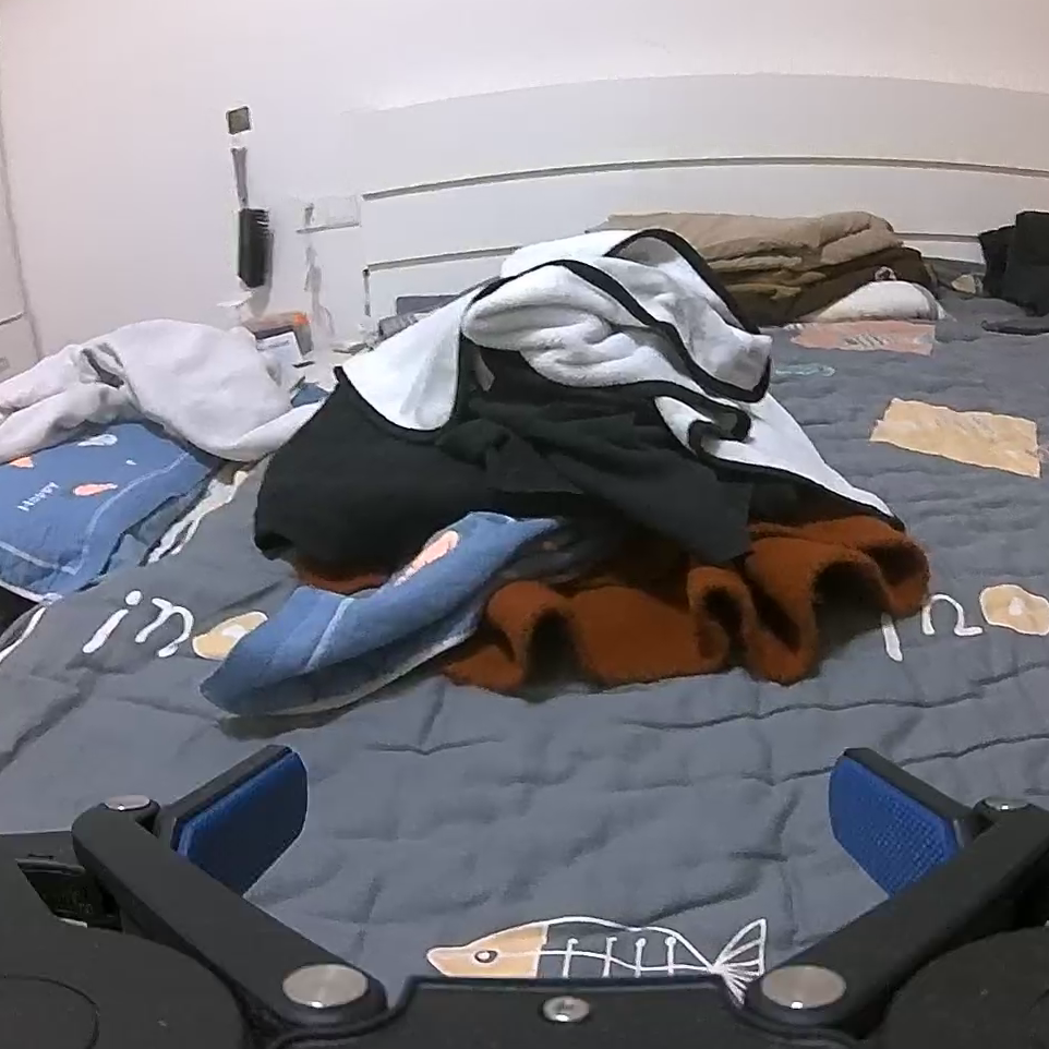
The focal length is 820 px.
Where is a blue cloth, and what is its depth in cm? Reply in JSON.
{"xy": [324, 650], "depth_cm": 44.5}
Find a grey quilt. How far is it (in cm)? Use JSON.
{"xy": [542, 827], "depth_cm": 36.9}
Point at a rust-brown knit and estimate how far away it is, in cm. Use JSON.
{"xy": [656, 615], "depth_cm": 51.9}
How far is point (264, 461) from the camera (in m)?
0.984
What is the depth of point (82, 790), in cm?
40.6
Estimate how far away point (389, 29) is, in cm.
156.3
